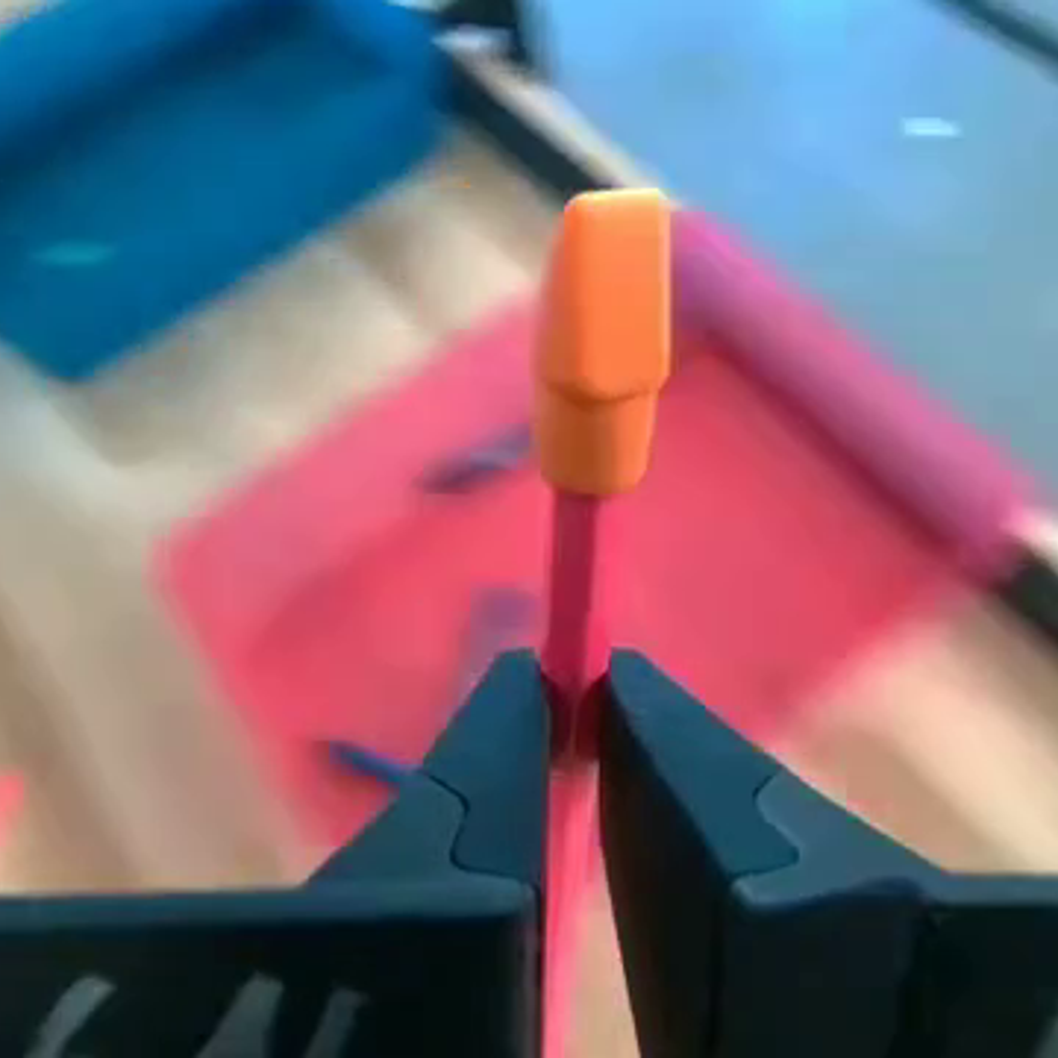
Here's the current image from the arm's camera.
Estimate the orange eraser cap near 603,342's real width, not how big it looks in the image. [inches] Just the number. 0.4
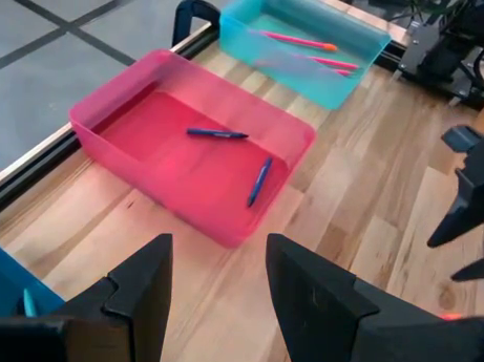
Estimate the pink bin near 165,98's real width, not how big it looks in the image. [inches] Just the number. 10.5
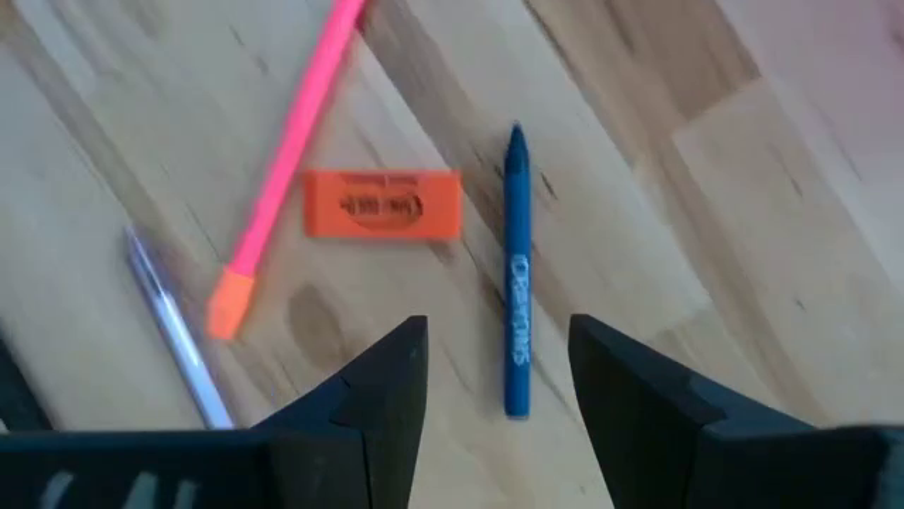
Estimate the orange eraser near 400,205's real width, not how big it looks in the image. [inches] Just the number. 0.8
